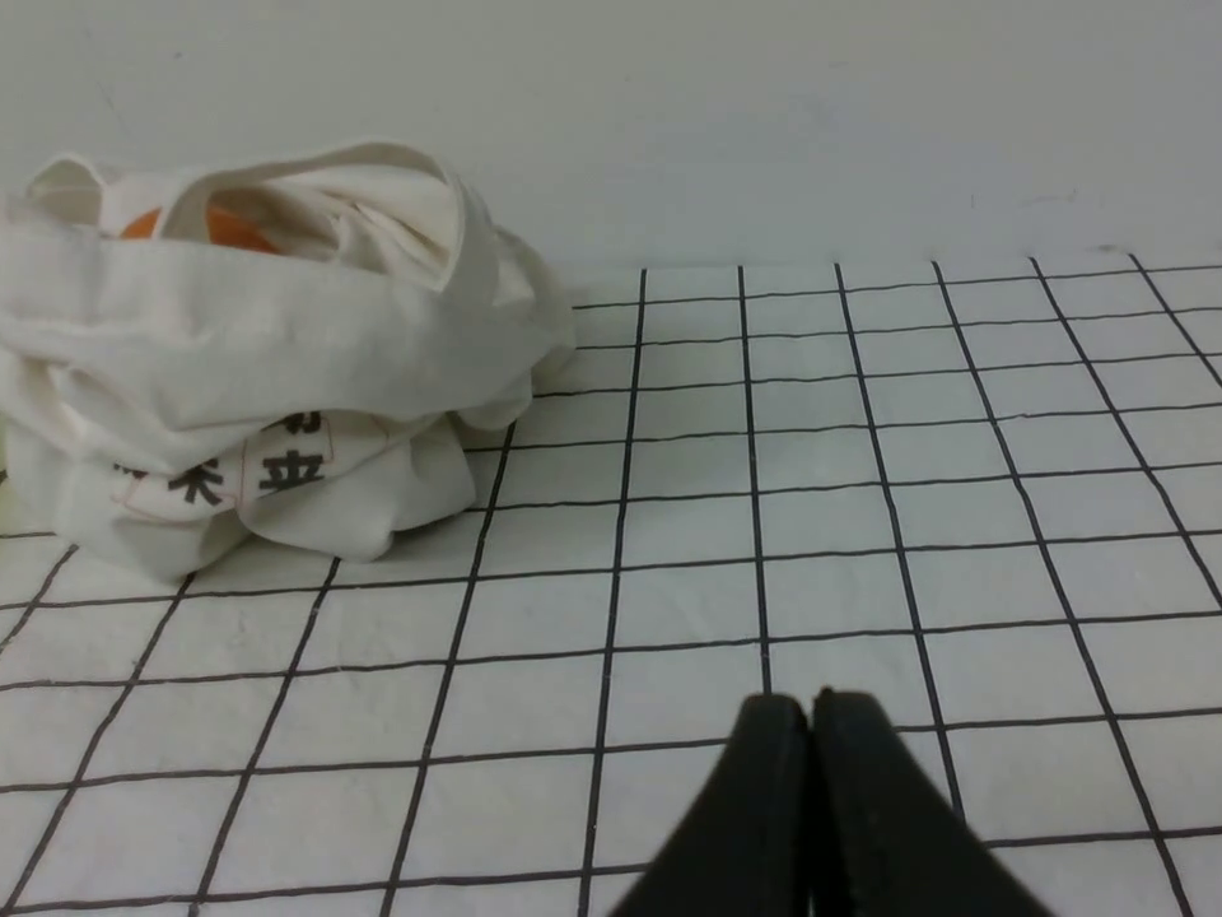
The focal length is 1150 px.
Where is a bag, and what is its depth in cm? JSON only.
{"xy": [238, 371], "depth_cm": 32.2}
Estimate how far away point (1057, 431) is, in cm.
45.0
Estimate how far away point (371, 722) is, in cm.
32.9
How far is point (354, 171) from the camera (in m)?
0.39
